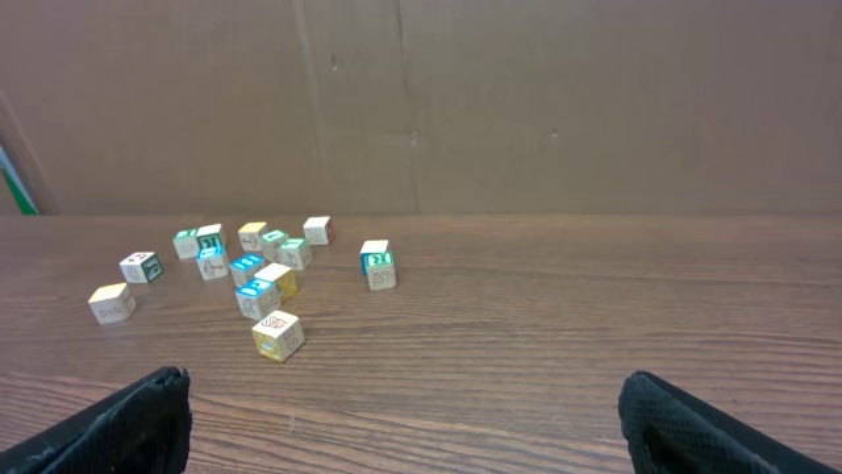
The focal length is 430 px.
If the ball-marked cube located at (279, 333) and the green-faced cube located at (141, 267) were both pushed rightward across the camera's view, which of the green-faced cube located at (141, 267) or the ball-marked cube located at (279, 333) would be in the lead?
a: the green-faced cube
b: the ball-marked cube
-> b: the ball-marked cube
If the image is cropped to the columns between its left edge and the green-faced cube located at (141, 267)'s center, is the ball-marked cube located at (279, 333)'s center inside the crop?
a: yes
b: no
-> b: no
